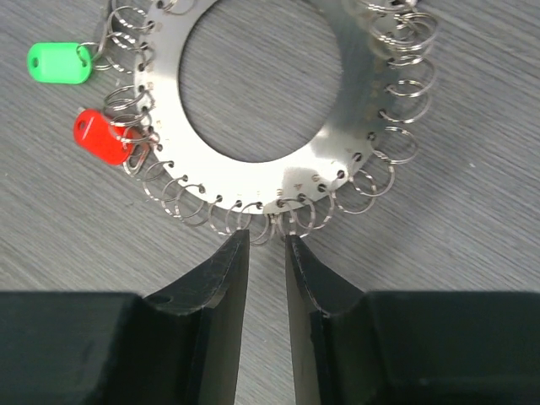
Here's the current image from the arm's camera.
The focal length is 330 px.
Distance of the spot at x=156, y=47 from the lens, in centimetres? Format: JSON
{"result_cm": 17.9}

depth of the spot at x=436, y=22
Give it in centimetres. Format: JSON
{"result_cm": 14.6}

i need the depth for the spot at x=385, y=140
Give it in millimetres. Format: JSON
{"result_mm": 160}

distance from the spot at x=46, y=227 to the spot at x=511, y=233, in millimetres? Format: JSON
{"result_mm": 263}

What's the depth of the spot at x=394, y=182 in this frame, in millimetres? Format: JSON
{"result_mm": 162}

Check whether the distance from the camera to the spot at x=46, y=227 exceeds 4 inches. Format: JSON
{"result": true}

